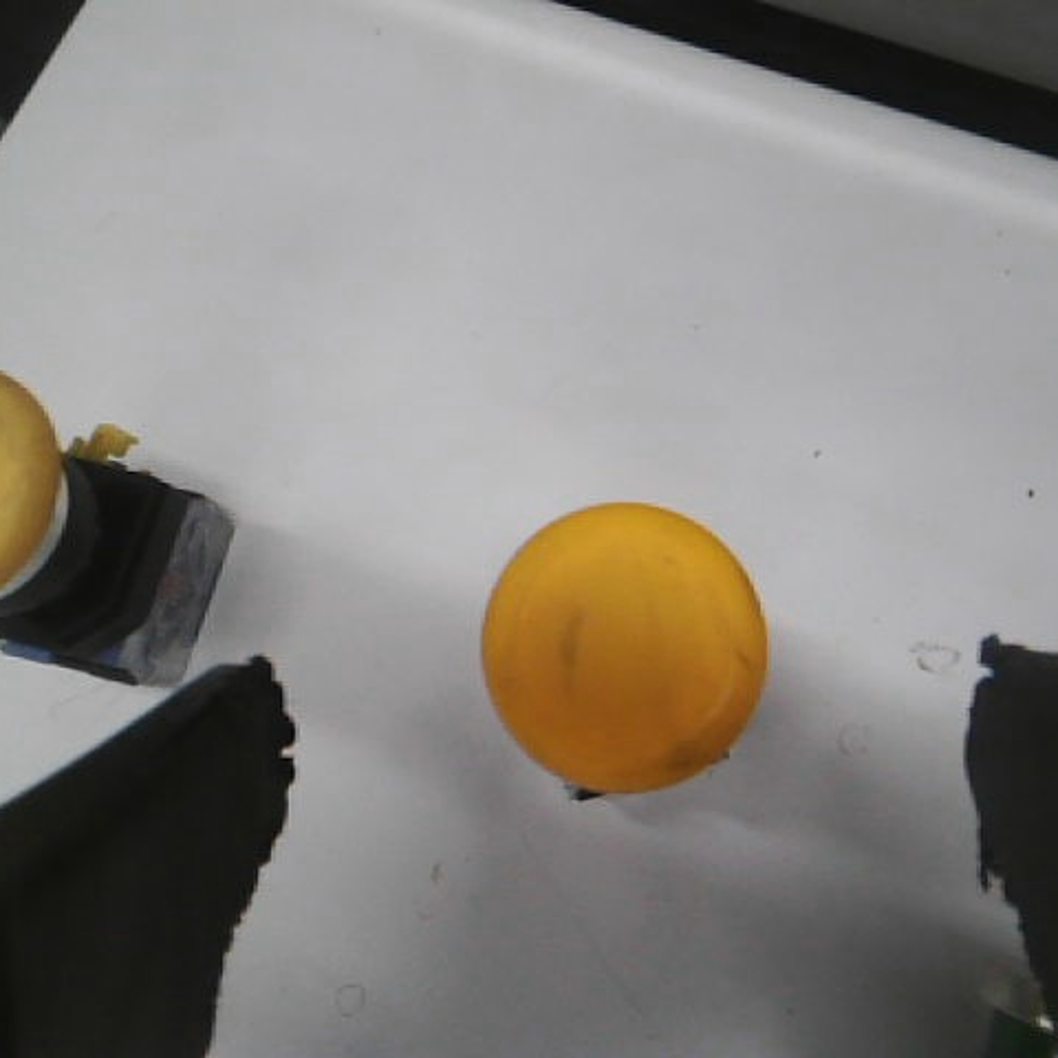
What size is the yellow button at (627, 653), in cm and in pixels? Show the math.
Actual span ≈ 3.8 cm
Endpoints: (560, 520), (689, 776)
Span in the image = √((689 − 560)² + (776 − 520)²) = 287 px
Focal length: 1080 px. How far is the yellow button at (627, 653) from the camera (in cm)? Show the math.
Distance from the camera = focal length × actual span ÷ span in the image = 1080 × 3.8 ÷ 287 = 14.3 cm
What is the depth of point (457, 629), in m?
0.216
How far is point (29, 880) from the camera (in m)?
0.069
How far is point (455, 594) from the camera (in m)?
0.218
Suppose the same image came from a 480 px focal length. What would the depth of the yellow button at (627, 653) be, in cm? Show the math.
Distance from the camera = focal length × actual span ÷ span in the image = 480 × 3.8 ÷ 287 = 6.4 cm
